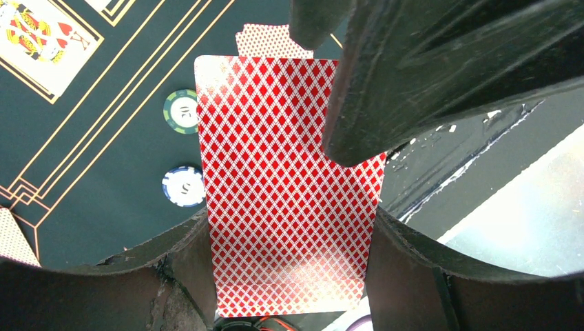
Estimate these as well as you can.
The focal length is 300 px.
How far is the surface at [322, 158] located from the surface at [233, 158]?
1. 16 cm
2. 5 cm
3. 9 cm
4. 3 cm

4.

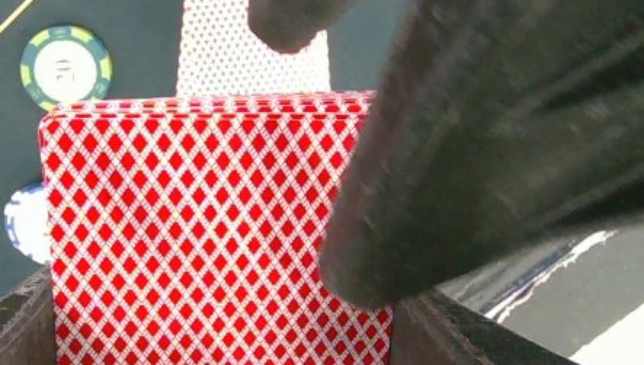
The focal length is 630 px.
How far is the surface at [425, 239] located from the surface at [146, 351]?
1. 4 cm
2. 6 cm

2.

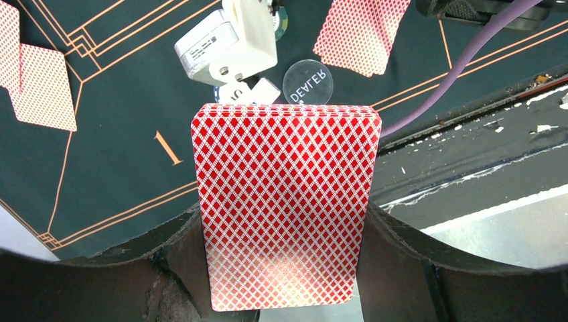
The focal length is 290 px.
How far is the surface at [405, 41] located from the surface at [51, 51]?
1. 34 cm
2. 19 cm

1.

